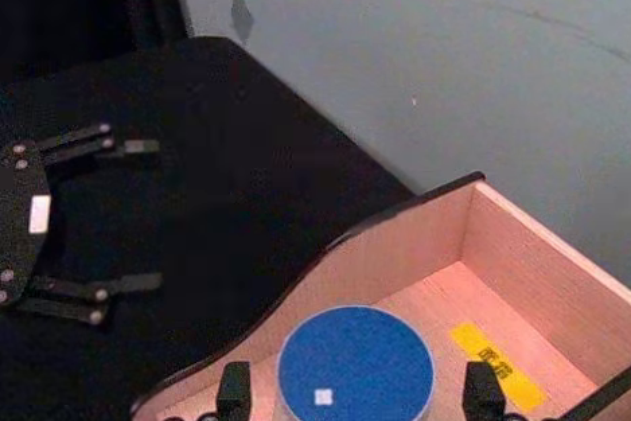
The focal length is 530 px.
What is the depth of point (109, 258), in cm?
41.6
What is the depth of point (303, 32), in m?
0.55
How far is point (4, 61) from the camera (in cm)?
71.0
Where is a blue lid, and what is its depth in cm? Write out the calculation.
Pixel: (355, 369)
Endpoints: (279, 374), (432, 374)
Size in the image = 432 - 279 = 153 px
Physical size ≈ 4.9 cm
Depth = focal length × physical size / size in the image = 530 × 4.9 / 153 = 17.0 cm
